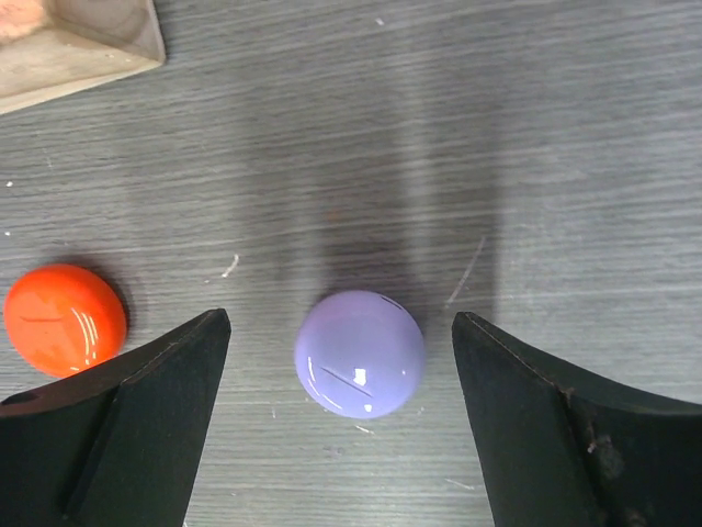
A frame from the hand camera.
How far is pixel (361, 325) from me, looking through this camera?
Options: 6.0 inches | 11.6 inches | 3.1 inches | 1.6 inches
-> 6.0 inches
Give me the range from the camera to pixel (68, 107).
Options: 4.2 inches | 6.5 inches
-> 6.5 inches
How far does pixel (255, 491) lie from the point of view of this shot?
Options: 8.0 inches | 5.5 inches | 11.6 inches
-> 8.0 inches
